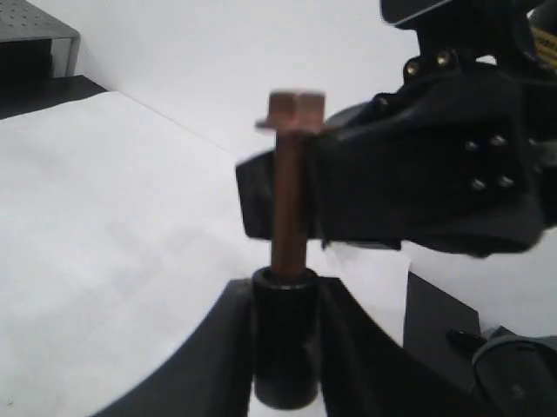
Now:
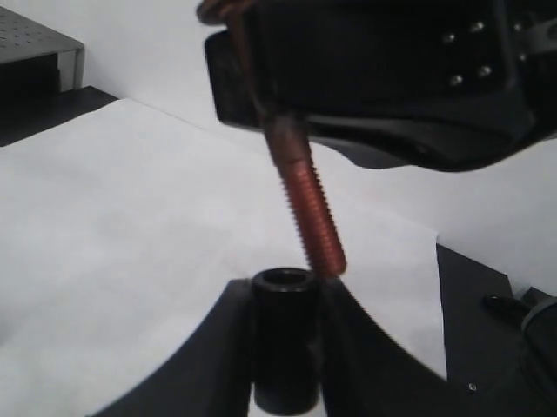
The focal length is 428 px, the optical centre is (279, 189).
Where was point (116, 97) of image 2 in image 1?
[105, 89]
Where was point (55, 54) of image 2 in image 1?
[49, 39]
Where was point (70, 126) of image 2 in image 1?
[52, 111]
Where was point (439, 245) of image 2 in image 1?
[410, 272]
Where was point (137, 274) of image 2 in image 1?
[89, 267]
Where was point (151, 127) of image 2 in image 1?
[136, 122]
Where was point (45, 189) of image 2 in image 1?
[12, 171]
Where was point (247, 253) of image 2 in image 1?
[211, 258]
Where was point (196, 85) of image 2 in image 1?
[186, 85]
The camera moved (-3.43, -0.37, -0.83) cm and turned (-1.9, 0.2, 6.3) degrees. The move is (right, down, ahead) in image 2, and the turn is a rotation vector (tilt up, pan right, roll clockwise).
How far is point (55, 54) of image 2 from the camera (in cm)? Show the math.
Match in image 1: (49, 39)
Lens distortion: small
Without the rotation = (49, 39) rotated by (1.9, -0.2, -6.3) degrees = (28, 49)
Parallax in x = 28 - 55 = -27 px
Pixels from centre = 28 - 279 = -251 px
Depth = (focal length × move right - pixels from centre × move ahead) / parallax = (428 × (-3.43) - (-251) × (-0.83)) / (-27) = (-1468.04 - 208.33) / (-27) = -1676.37 / (-27) = 62.1 cm
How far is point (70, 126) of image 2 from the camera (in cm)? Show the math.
Match in image 1: (52, 111)
Lens distortion: small
Without the rotation = (52, 111) rotated by (1.9, -0.2, -6.3) degrees = (41, 122)
Parallax in x = 41 - 70 = -29 px
Pixels from centre = 41 - 279 = -238 px
Depth = (focal length × move right - pixels from centre × move ahead) / parallax = (428 × (-3.43) - (-238) × (-0.83)) / (-29) = (-1468.04 - 197.54) / (-29) = -1665.58 / (-29) = 57.4 cm
